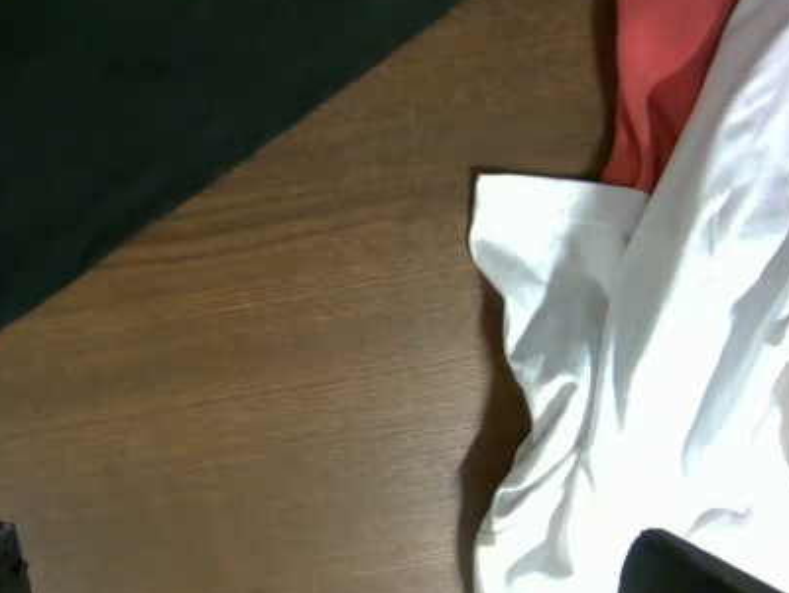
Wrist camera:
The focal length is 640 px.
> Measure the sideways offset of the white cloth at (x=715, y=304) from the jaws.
Probably 0.185m right.
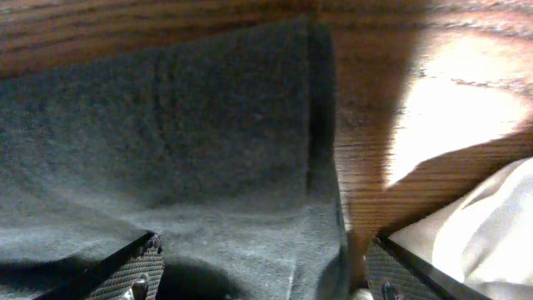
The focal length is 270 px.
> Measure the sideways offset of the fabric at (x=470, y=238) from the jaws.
Probably 0.060m right.
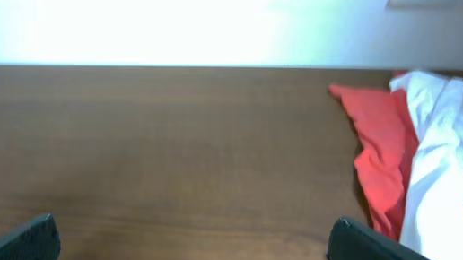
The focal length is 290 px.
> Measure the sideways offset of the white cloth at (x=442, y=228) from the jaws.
Probably 0.275m right.
